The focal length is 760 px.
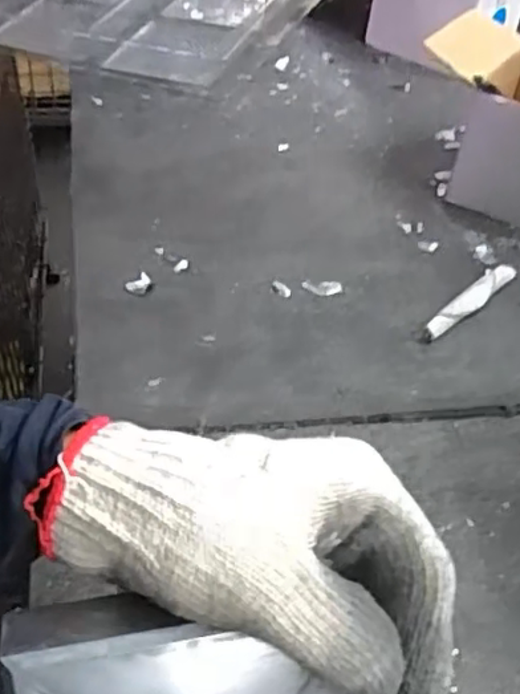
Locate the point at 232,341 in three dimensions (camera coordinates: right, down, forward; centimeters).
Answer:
(-2.0, -0.2, 54.6)

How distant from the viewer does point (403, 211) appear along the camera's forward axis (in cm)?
69.1

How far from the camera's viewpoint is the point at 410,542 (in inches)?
10.39

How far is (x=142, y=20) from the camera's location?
0.947 meters

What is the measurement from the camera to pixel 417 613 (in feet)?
0.849

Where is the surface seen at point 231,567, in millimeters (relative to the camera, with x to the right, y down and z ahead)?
(-9, 72, 242)

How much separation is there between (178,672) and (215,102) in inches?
26.28

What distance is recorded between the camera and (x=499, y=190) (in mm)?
671

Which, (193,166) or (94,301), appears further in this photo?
(193,166)

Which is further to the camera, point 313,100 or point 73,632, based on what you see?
point 313,100

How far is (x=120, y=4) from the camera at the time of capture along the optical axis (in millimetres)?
934

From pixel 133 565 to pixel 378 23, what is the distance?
80.4 cm

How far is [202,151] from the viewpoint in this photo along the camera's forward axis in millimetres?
747

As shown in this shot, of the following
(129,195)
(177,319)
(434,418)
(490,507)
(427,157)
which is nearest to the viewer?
(490,507)

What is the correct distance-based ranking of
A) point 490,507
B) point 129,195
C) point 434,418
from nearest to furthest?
1. point 490,507
2. point 434,418
3. point 129,195

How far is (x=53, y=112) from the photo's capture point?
2064 millimetres

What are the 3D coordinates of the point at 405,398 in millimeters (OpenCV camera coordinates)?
(98, 36, 521)

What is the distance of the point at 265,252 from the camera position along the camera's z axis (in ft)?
2.045

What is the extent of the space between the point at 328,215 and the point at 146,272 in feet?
0.561

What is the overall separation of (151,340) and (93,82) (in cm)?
41.2

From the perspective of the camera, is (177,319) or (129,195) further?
(129,195)

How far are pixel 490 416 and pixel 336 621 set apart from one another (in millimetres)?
304

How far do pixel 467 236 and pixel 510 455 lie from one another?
240mm
